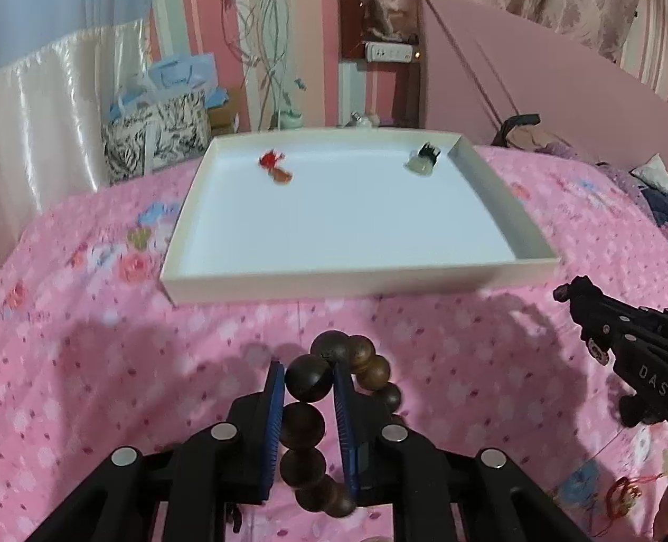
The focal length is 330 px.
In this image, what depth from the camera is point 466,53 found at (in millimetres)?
784

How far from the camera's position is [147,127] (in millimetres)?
498

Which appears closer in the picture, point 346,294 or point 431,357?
point 431,357

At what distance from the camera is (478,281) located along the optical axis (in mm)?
248

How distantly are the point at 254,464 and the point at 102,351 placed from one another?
0.673ft

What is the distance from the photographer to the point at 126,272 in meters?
0.246

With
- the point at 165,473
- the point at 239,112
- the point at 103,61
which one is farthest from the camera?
the point at 239,112

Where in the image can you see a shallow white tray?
(361, 279)

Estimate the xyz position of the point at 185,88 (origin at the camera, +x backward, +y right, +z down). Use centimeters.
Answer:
(-69.8, -37.7, -48.8)

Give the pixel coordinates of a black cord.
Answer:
(423, 159)

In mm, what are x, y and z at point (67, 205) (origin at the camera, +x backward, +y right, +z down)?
(-340, -370, -101)

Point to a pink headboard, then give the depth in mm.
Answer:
(546, 82), 864 mm

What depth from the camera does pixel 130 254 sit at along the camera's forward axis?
253mm

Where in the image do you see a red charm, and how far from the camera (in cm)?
(271,165), 37.1 cm

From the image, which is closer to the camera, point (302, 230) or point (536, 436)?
point (536, 436)

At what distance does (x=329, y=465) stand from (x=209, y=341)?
11.9 centimetres

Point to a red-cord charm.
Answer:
[628, 491]

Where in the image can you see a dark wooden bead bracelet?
[303, 425]

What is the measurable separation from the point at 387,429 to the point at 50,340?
0.887 feet

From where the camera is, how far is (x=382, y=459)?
0.069 metres

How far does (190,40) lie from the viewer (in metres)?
0.715

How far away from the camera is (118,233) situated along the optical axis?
11.20 inches

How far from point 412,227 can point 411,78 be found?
0.859 metres
